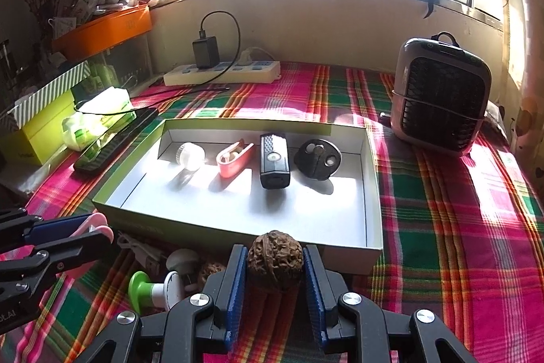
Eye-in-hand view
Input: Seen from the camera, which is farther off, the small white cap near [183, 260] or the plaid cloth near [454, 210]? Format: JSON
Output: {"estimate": "plaid cloth"}
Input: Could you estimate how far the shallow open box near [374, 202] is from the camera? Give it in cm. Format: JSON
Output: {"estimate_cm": 17.8}
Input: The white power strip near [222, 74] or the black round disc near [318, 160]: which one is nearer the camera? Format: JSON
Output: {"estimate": "black round disc"}
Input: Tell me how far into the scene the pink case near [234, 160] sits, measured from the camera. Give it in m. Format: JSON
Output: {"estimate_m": 0.239}
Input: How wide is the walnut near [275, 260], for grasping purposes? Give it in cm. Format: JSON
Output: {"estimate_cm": 2.6}
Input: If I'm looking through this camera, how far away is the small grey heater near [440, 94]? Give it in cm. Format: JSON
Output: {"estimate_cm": 20.8}
